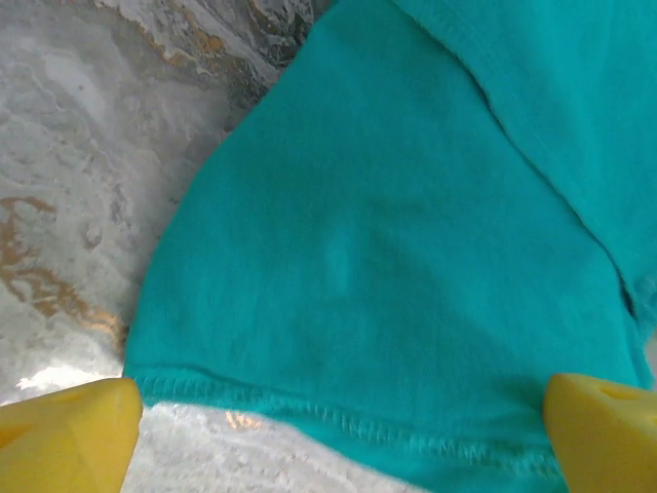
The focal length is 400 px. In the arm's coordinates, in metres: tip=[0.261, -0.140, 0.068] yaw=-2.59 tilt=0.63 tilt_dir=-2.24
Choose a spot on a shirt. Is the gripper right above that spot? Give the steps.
Shirt: at (390, 257)
Going straight down, the gripper lands at: (307, 370)
Error right in the picture ≈ 0.025 m
Error up in the picture ≈ 0.028 m
Picture right, in the arm's axes = (cos(yaw), sin(yaw)) = (cos(-2.59), sin(-2.59)) = (-0.852, -0.524)
Picture up, in the arm's axes = (-sin(yaw), cos(yaw)) = (0.524, -0.852)
Move = error right * picture right + error up * picture up = 0.025 * (-0.852, -0.524) + 0.028 * (0.524, -0.852) = (-0.007, -0.037) m
Target = tip + move = (0.261, -0.140) + (-0.007, -0.037) = (0.254, -0.177) m
Length of the move = sqrt((-0.007)^2 + (-0.037)^2) = 0.038 m
Lined up (within 0.02 m)? 0.038 >= 0.02, so no
